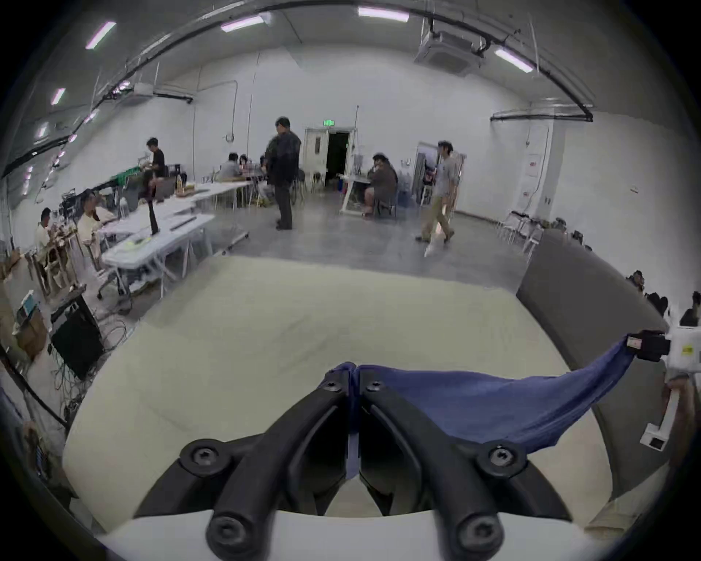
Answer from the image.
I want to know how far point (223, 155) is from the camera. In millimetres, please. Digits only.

5438

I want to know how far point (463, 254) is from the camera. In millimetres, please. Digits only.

3205

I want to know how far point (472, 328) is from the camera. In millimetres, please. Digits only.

806

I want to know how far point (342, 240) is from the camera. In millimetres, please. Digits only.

2906

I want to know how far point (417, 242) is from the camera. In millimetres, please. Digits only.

3332

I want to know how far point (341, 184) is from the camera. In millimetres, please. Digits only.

6351

